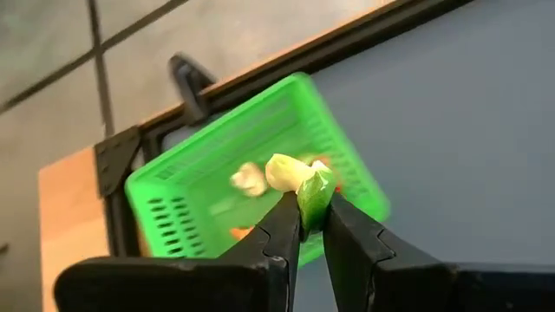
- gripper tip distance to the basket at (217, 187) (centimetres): 16.2
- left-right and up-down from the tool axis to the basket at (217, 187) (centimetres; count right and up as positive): -6.8, -5.7
